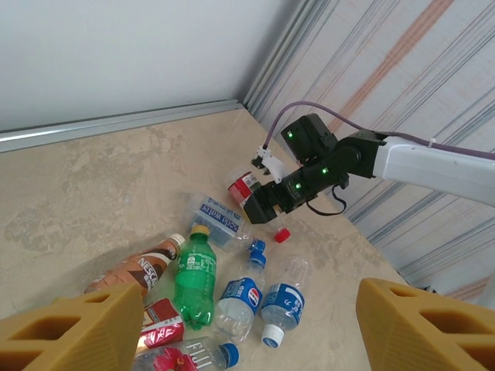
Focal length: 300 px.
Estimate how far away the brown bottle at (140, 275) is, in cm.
41.1
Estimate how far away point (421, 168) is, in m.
0.405
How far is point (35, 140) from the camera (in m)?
0.522
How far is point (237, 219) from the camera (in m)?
0.543
